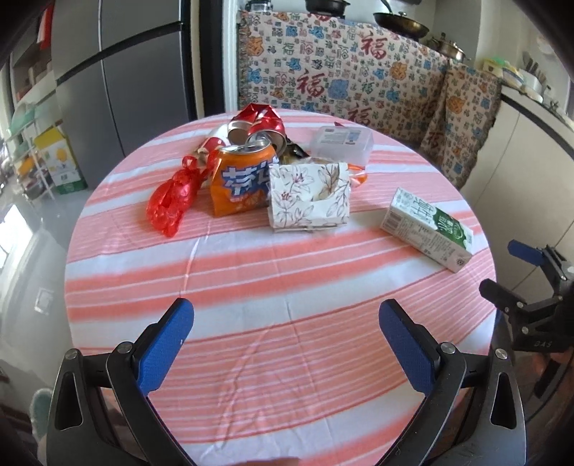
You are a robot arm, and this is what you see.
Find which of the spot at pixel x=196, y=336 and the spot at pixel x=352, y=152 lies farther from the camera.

Of the spot at pixel x=196, y=336 and the spot at pixel x=352, y=152, the one with the larger depth is the spot at pixel x=352, y=152.

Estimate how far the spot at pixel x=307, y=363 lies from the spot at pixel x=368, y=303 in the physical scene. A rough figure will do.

In the real scene, the spot at pixel x=368, y=303 and the spot at pixel x=307, y=363 are separated by 76 mm, point to point.

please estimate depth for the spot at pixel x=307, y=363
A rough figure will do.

In camera coordinates, the spot at pixel x=307, y=363 has a depth of 145 mm.

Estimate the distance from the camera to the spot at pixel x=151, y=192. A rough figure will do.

The estimated depth of the spot at pixel x=151, y=192 from the camera is 262 mm.

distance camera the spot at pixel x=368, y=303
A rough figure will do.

From the lens, the spot at pixel x=368, y=303 is about 181 mm away.

